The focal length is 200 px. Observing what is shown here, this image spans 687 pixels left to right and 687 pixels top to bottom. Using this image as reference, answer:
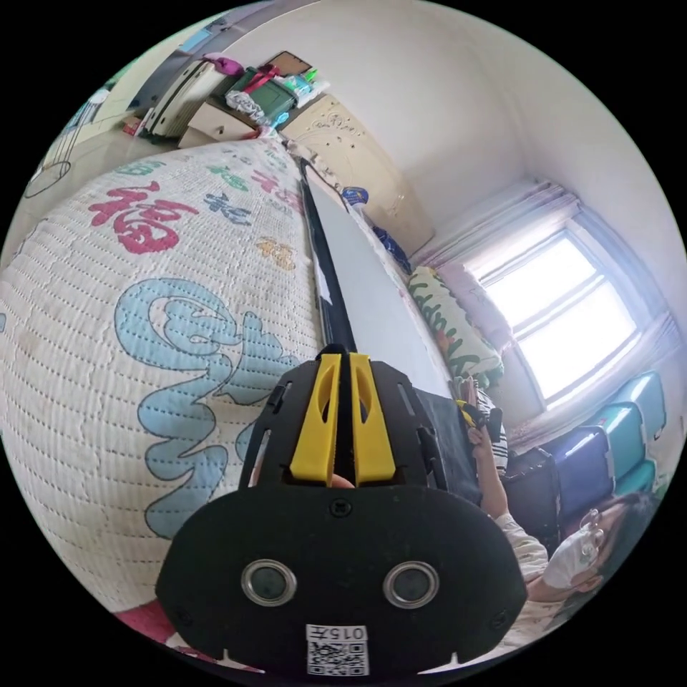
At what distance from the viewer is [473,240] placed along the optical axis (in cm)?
196.8

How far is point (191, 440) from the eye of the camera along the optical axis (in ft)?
0.35

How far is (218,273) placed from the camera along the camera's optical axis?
0.19 metres

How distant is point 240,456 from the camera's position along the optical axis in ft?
0.42

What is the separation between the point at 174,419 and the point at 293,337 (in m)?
0.16

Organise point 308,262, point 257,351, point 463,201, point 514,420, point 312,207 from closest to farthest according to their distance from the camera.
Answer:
point 257,351
point 308,262
point 312,207
point 514,420
point 463,201

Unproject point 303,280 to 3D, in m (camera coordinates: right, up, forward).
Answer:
(-0.072, 0.115, 0.316)

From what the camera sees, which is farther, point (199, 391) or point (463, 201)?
point (463, 201)

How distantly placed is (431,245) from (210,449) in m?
3.09

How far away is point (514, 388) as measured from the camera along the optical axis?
57.25 inches

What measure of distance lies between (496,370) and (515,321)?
3.664 ft

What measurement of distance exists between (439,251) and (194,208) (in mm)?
2769

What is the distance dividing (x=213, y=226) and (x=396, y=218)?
271.8 cm

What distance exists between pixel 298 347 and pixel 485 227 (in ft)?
9.39

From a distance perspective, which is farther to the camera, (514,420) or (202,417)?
(514,420)

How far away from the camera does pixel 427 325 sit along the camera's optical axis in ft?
4.89

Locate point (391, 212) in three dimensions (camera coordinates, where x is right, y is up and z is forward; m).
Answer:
(0.573, 1.764, 2.182)

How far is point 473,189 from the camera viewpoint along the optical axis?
1893 mm

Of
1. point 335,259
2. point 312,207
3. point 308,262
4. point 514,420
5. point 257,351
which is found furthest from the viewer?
point 514,420

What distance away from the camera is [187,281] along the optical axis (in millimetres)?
155

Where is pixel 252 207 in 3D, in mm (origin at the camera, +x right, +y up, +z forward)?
(-188, 286, 316)

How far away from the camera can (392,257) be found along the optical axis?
207.9 centimetres

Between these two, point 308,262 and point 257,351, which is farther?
point 308,262
